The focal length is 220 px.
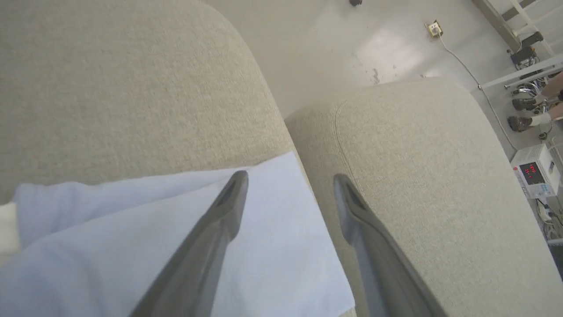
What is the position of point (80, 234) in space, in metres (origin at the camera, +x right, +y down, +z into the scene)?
(-0.136, 0.053, 0.141)

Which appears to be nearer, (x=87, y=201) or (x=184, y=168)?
(x=87, y=201)

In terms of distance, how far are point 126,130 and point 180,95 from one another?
0.059 m

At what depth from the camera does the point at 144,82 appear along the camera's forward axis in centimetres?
20.1

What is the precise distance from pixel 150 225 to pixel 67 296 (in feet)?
0.202

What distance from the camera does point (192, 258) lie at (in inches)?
2.58

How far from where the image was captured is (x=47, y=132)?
152mm

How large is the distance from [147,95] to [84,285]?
153 millimetres

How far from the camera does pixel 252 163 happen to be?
0.743ft

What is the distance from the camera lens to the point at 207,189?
0.192 meters

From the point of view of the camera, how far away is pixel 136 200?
0.536 ft

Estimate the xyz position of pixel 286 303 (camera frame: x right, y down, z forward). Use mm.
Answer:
(4, 138, 203)

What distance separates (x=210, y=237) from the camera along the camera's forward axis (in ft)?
0.246

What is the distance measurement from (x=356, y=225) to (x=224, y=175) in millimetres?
145

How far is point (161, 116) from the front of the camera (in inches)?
7.72

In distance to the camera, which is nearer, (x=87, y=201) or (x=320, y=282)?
(x=87, y=201)

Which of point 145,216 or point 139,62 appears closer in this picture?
point 145,216

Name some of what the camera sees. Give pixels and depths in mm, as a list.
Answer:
- shirt [282,233]: 219 mm
